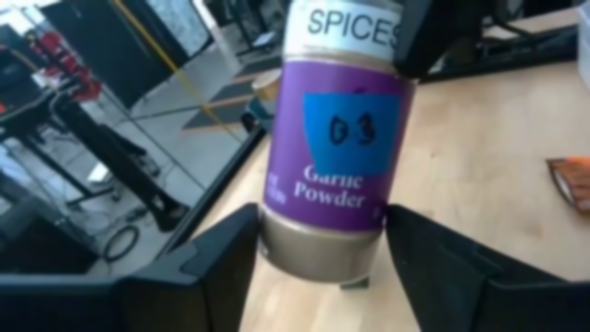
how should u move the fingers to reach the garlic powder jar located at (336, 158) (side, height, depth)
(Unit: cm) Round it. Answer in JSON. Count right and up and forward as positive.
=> {"right_cm": 0, "up_cm": 3, "forward_cm": -1}
